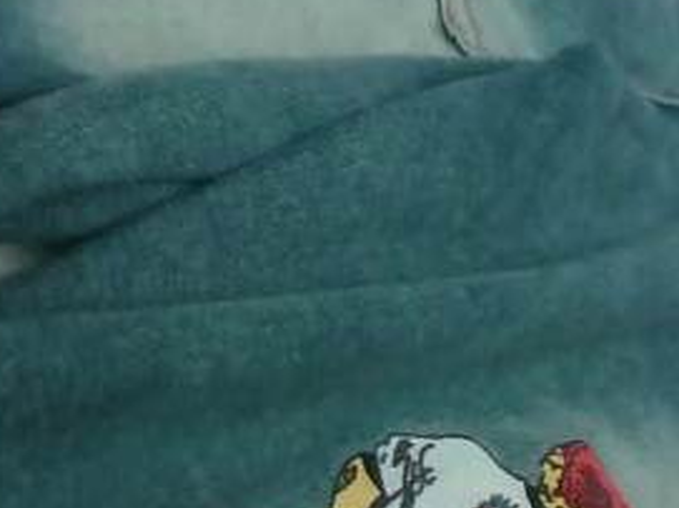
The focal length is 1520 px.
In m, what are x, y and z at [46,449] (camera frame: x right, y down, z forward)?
(-0.044, 0.030, 0.227)

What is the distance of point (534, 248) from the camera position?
331 mm

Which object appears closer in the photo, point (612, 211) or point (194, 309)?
point (194, 309)

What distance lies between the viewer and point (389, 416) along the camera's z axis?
0.953ft

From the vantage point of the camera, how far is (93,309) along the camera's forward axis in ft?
0.822

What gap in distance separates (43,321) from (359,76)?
0.107 metres

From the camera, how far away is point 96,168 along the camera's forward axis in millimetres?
246

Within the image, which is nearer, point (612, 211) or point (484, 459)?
point (484, 459)

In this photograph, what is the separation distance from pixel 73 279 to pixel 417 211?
0.265ft

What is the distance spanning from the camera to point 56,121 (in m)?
0.242

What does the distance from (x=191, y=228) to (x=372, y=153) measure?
0.149ft

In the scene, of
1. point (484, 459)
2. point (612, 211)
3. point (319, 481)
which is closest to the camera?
point (319, 481)

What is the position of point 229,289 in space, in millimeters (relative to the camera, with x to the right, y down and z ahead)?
(-19, 6, 268)

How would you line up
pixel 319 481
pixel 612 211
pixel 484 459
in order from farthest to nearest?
pixel 612 211 > pixel 484 459 > pixel 319 481

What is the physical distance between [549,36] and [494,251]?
4.57 inches

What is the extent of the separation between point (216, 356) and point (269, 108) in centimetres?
5.7

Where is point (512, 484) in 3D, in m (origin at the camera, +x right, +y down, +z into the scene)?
(0.034, 0.046, 0.306)

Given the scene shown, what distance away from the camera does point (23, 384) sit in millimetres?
221

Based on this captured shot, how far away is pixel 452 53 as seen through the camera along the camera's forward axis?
385 mm

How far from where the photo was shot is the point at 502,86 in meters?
0.325

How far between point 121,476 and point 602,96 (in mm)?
159

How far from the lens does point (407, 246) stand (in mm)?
300
